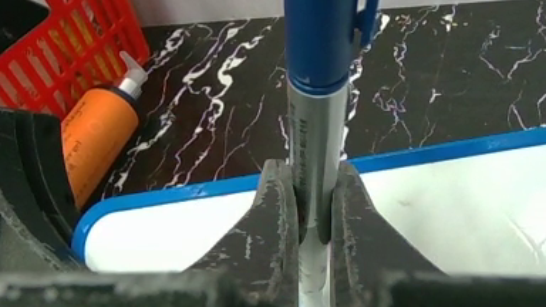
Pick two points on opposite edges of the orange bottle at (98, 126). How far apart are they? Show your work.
True size ≈ 5.4 cm
Endpoints: (72, 109), (124, 144)
Size in pixels = √((124 - 72)² + (144 - 109)²) = 63 px
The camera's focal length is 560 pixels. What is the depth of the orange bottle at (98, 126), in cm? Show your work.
Depth = focal length · true size / size in pixels = 560 · 5.4 / 63 = 48.0 cm
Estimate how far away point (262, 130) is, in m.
0.485
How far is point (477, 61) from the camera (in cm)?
46.8
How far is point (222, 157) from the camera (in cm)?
47.3
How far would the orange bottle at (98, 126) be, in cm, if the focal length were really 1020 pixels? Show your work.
Depth = focal length · true size / size in pixels = 1020 · 5.4 / 63 = 87.4 cm
